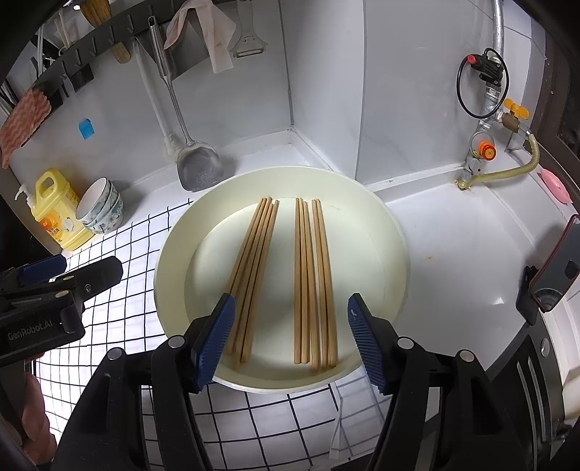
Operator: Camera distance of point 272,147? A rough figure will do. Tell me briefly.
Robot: The depth is 49 cm.
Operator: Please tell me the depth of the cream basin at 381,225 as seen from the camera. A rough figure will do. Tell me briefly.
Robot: Roughly 26 cm.
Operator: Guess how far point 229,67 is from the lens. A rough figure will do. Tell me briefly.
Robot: Roughly 28 cm from the viewpoint.
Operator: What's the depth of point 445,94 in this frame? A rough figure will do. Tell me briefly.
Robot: That's 22 cm.
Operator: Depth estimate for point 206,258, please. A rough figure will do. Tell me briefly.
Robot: Around 30 cm.
